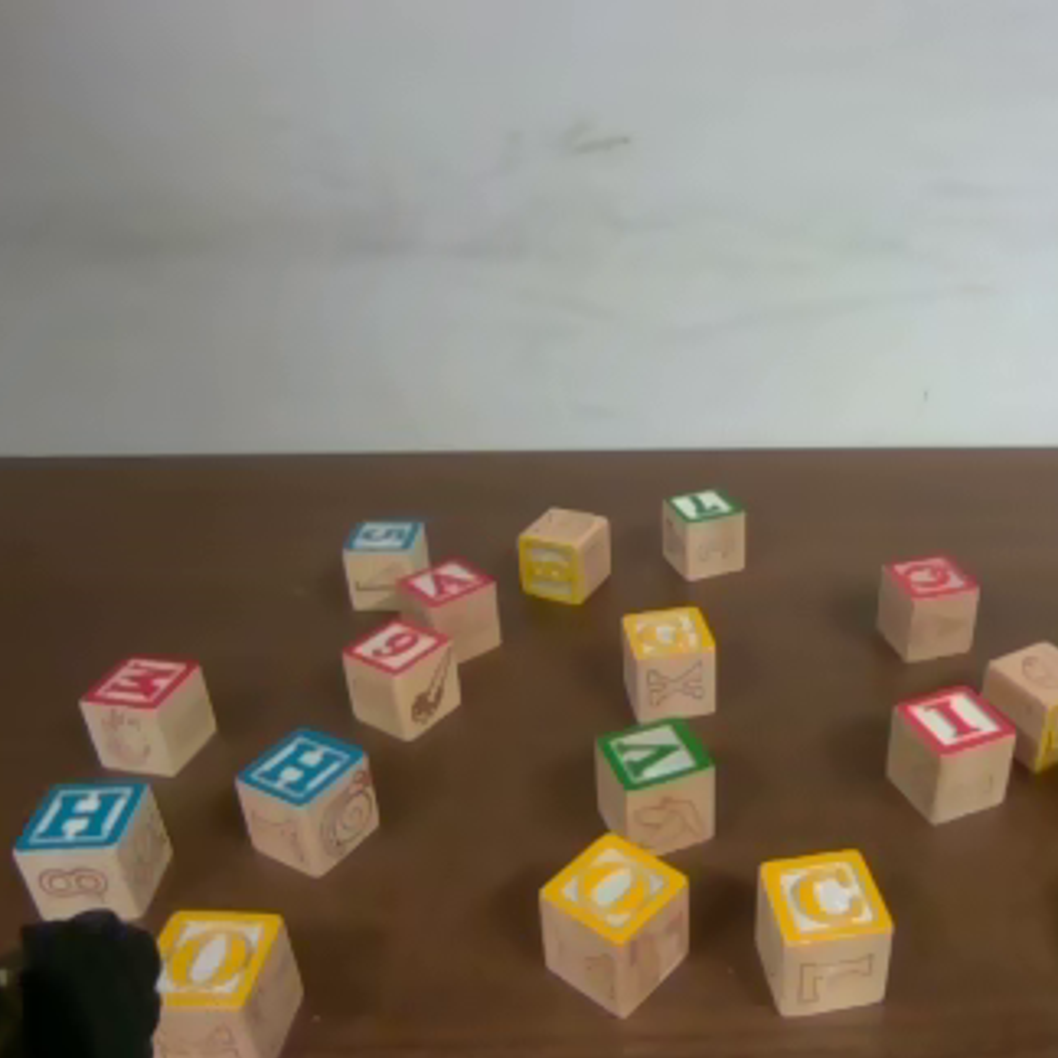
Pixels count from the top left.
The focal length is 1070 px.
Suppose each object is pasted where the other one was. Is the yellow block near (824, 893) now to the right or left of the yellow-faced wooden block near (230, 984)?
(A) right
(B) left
(B)
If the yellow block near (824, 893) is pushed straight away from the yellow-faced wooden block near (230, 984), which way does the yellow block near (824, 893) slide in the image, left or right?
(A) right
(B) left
(A)
